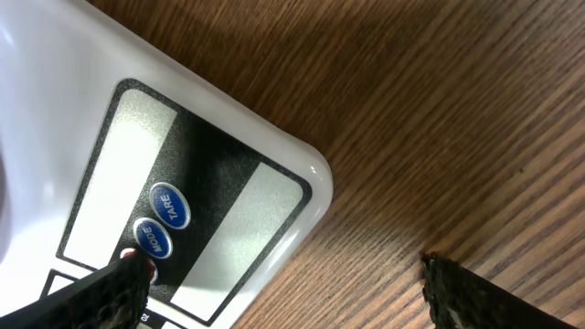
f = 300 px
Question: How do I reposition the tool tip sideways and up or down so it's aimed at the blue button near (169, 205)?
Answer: left 3.5 cm, up 2.4 cm

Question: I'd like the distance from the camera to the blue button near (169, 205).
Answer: 8.5 cm

